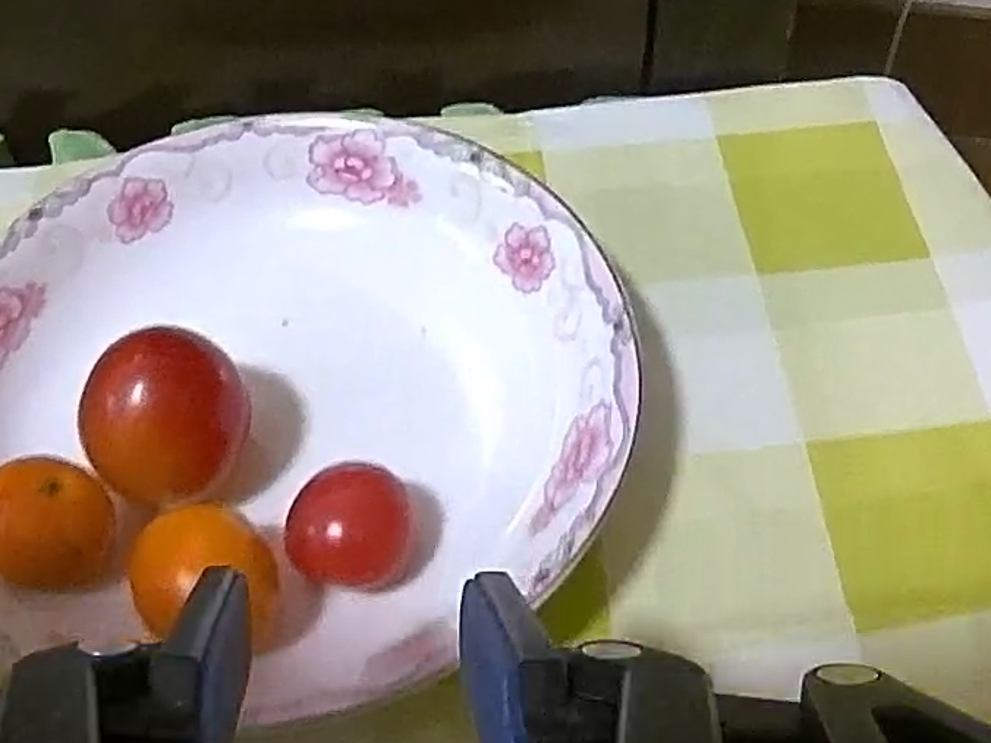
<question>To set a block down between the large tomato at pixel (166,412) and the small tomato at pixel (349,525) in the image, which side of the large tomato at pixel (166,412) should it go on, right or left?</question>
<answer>right</answer>
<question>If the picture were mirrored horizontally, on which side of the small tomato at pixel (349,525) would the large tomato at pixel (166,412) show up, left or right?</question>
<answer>right</answer>
